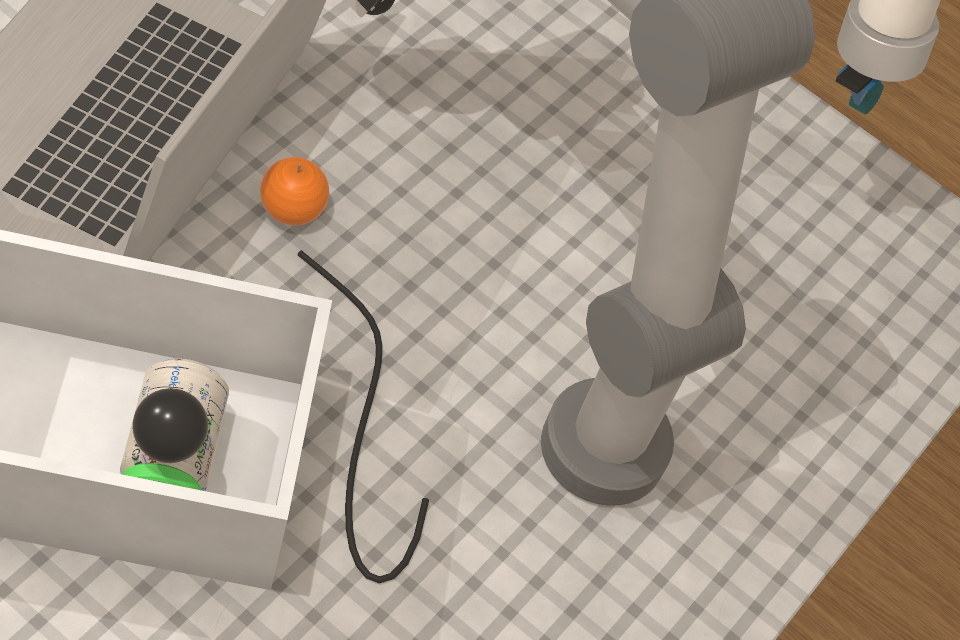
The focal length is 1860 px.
Relative to the camera, the laptop near x=125, y=105 sits at a depth of 5.5 feet.
The depth of the ball near x=170, y=425 is 4.5 feet.
In the comparison between pixel x=793, y=46 and pixel x=445, y=287, the closer to the camera is pixel x=793, y=46.
Pixel x=741, y=332 appears at a camera distance of 4.7 feet.
The distance between the camera and pixel x=222, y=278 comes out to 4.8 feet.
Pixel x=124, y=141 appears at a camera distance of 5.4 feet.
Pixel x=417, y=614 lies at roughly 4.8 feet from the camera.
